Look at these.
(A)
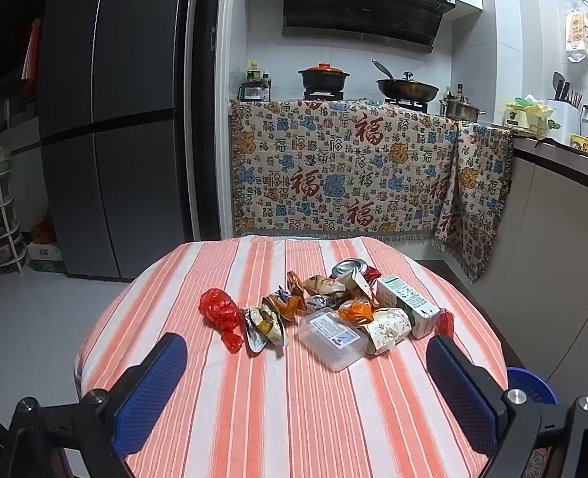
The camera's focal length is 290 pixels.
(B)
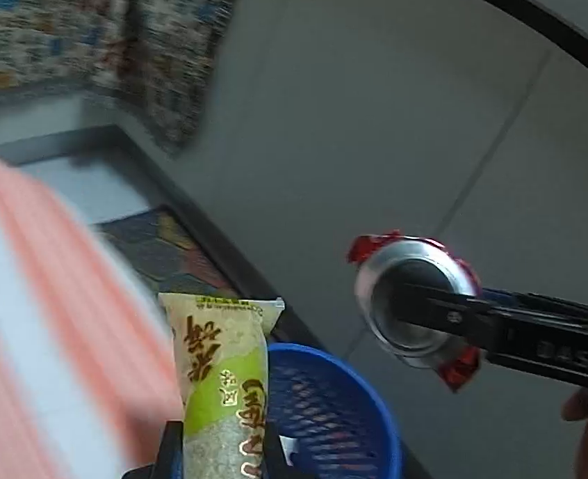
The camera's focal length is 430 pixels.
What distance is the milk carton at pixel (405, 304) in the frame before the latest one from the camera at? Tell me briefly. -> It's 41.6 cm away.
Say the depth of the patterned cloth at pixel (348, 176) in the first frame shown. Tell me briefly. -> 115.1 cm from the camera.
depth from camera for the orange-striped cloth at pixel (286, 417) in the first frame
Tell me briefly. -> I'd say 28.2 cm.
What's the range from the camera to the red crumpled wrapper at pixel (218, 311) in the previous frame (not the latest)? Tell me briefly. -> Depth: 41.3 cm.
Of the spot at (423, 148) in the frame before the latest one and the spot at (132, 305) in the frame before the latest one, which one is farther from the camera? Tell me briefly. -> It's the spot at (423, 148) in the frame before the latest one.
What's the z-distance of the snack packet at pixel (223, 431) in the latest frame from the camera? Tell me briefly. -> Close to 9.9 cm.
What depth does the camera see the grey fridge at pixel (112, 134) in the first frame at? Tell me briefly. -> 99.4 cm, roughly.
